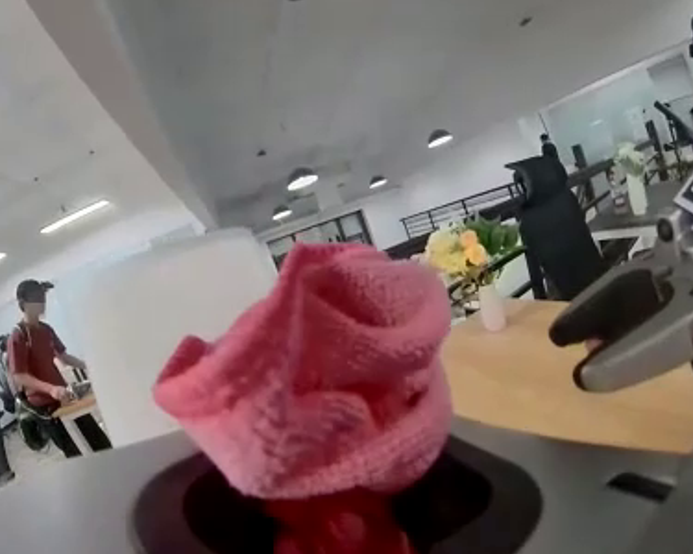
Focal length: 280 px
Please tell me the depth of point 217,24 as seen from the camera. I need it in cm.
That's 187.7 cm.
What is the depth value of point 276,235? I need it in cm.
Roughly 674.9 cm.
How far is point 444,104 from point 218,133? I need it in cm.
I'd say 434.1 cm.
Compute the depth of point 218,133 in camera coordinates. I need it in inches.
144.2 in.
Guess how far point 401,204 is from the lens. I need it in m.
It's about 7.316 m away.
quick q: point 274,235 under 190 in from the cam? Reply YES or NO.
NO
